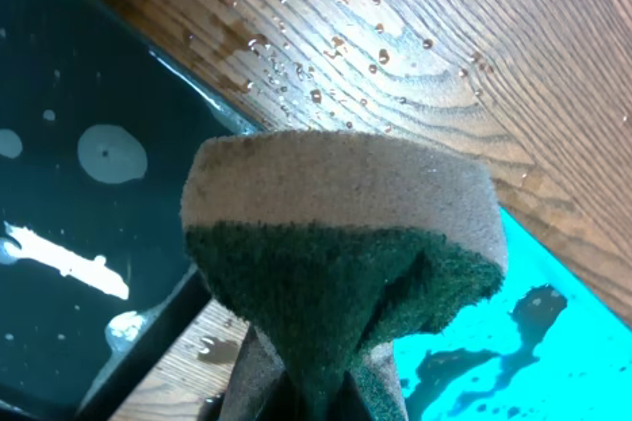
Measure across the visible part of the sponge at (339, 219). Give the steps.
True size ≈ 4.4 cm
Edges: (276, 133), (422, 331)
Size in pixels = √((422 - 276)² + (331 - 133)²) = 246 px
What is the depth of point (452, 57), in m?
0.25
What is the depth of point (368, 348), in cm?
7.8
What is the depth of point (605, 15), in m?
0.25
